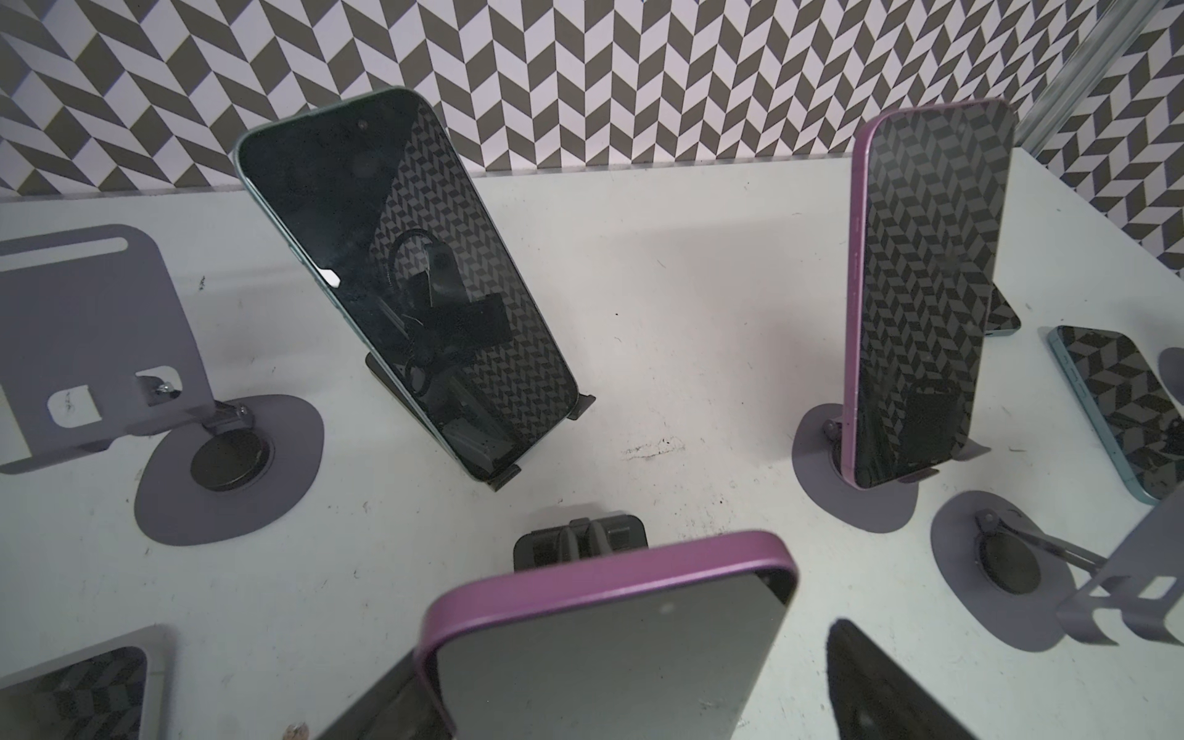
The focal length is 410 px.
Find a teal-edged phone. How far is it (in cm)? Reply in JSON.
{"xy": [396, 275], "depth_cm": 16.8}
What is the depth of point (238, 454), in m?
0.227
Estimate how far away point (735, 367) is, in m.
0.308
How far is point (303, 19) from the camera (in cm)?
30.0
